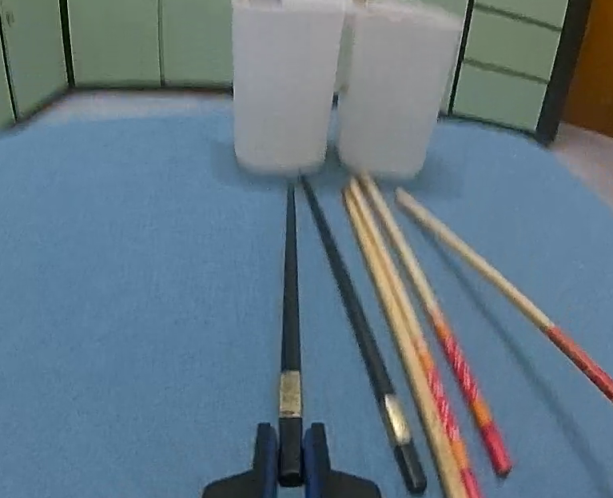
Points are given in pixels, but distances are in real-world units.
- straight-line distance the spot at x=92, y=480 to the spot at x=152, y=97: 2051 mm.
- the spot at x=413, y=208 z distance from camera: 311 mm.
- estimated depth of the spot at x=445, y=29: 289 mm.
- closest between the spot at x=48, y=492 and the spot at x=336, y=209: The spot at x=48, y=492.
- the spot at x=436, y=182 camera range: 358 mm.
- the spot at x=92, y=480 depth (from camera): 151 mm.
